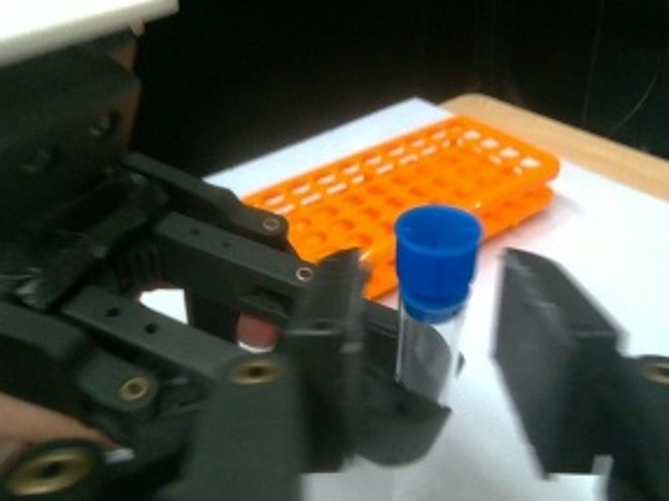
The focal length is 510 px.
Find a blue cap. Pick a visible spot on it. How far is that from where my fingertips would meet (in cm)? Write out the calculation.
Where the fingertips would meet: at (421, 294), depth ≈ 11.2 cm
Blue cap: at (439, 231), depth ≈ 8.2 cm
Forward = object depth − fingertip depth = 8.2 − 11.2 = -3.0 cm
Right of the fingertips ≈ 0.1 cm
Down from the fingertips ≈ -1.2 cm
Distance = √(forward² + right² + down²) = √((-3.0)² + 0.1² + (-1.2)²) = 3.2 cm
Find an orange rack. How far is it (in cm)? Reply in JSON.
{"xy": [460, 166], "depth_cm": 39.5}
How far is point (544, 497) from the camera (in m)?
0.240
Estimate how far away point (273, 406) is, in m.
0.061
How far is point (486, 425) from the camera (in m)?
0.272
